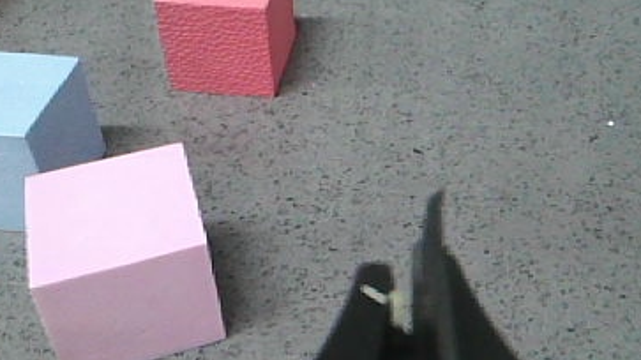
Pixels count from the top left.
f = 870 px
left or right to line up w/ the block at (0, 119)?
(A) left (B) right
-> A
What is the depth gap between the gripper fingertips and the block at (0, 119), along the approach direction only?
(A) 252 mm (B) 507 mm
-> A
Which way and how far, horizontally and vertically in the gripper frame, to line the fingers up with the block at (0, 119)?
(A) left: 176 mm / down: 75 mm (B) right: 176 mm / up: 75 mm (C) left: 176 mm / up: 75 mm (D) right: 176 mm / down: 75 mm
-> A
